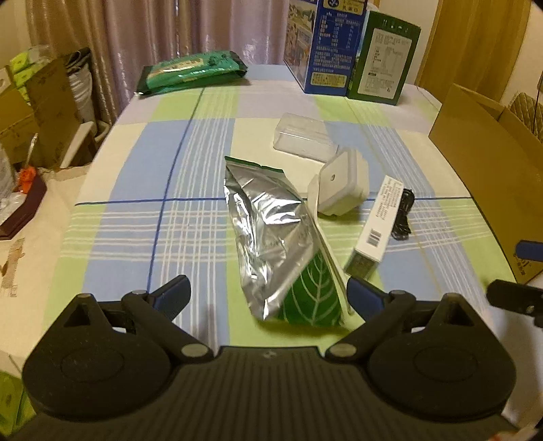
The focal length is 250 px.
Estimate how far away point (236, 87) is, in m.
0.452
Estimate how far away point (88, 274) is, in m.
0.198
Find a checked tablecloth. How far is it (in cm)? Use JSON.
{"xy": [143, 190], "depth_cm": 27.1}
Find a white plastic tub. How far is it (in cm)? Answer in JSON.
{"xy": [339, 187], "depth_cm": 23.8}
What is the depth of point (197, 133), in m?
0.344
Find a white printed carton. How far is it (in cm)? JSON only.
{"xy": [377, 224], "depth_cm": 21.9}
